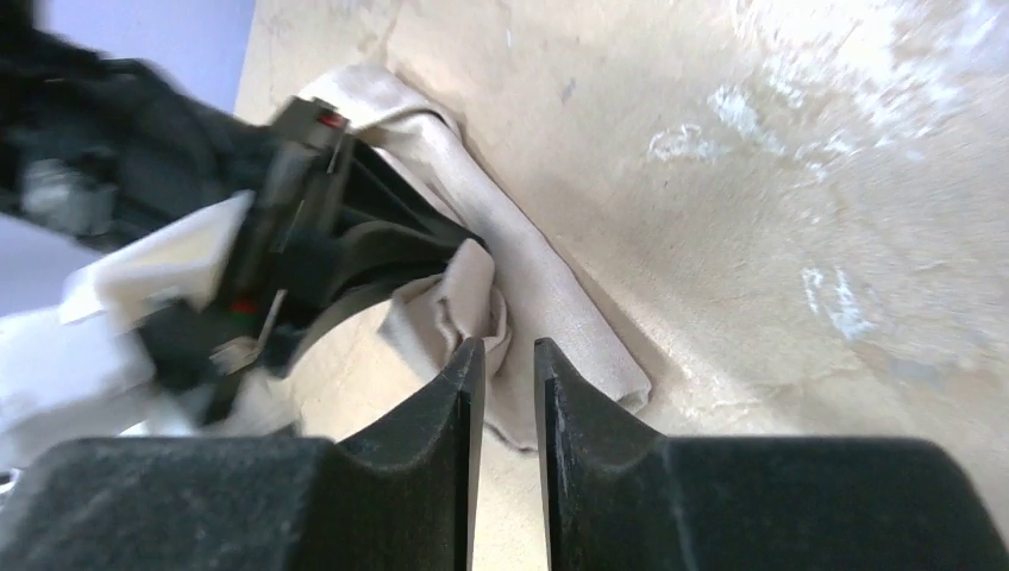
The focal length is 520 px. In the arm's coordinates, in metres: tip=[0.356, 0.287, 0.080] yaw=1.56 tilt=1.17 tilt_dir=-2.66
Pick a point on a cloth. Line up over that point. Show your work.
Cloth: at (450, 306)
Spot straight below the gripper: (508, 346)
Error right in the image ≈ -0.043 m
Error up in the image ≈ 0.013 m
Image right, in the arm's axes = (cos(yaw), sin(yaw)) = (cos(1.56), sin(1.56)) = (0.011, 1.000)
Image up, in the arm's axes = (-sin(yaw), cos(yaw)) = (-1.000, 0.011)
Move = error right * image right + error up * image up = -0.043 * (0.011, 1.000) + 0.013 * (-1.000, 0.011) = (-0.013, -0.043) m
Goal = tip + move = (0.356, 0.287) + (-0.013, -0.043) = (0.343, 0.244) m
Length of the move = sqrt((-0.013)^2 + (-0.043)^2) = 0.045 m
Lined up to begin with (within 0.02 m)? 0.045 >= 0.02, so no
